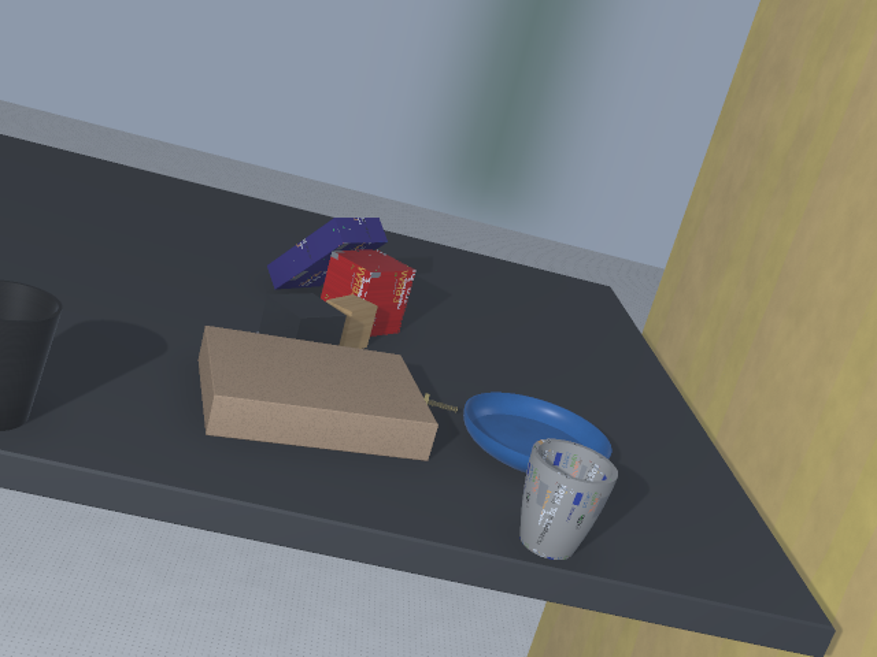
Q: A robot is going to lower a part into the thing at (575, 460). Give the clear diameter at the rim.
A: Roughly 2.3 in
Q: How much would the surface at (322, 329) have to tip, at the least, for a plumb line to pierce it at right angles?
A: Roughly 90°
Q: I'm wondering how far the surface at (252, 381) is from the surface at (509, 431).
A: Roughly 10.1 in
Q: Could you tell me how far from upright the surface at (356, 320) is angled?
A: Roughly 1°
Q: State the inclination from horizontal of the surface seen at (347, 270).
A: Roughly 89°
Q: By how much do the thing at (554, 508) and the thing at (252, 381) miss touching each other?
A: Roughly 4.1 in
